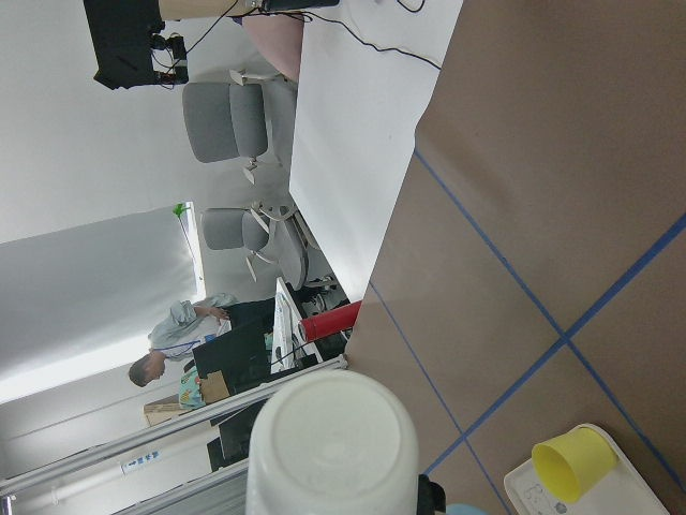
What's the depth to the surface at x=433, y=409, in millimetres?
1063 millimetres
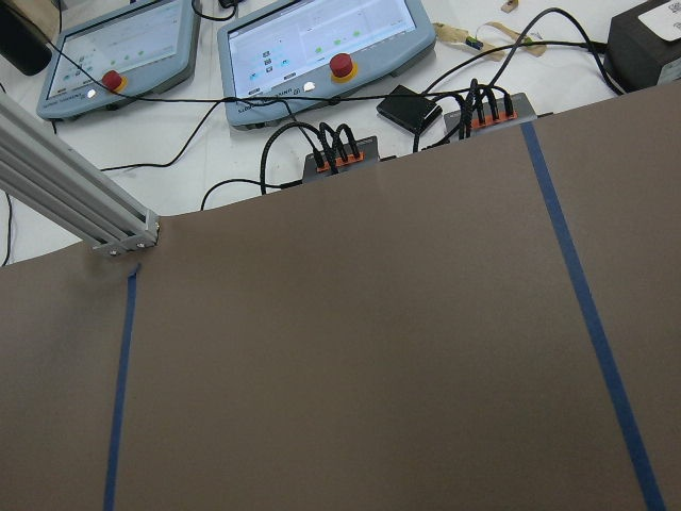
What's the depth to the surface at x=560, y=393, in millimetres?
336 millimetres
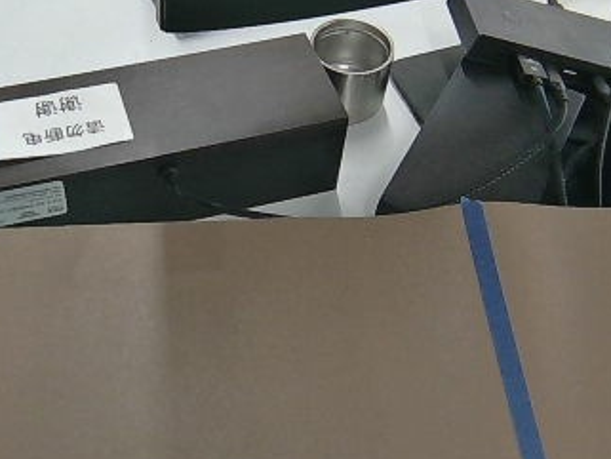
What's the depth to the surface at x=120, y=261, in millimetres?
408 millimetres
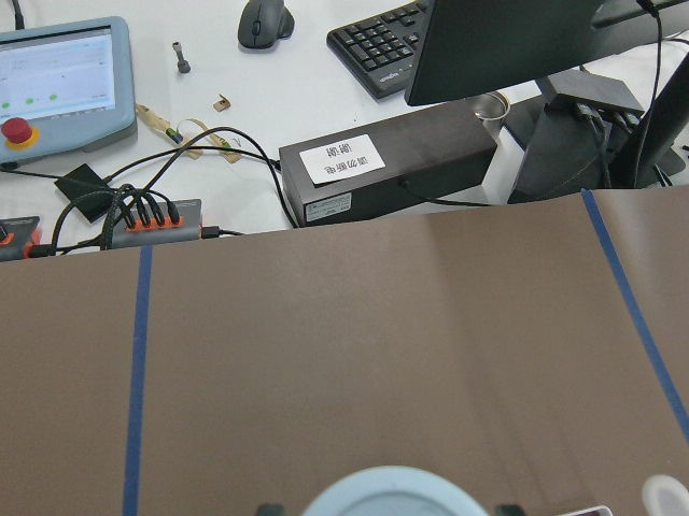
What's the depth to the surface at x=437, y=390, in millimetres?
373 millimetres
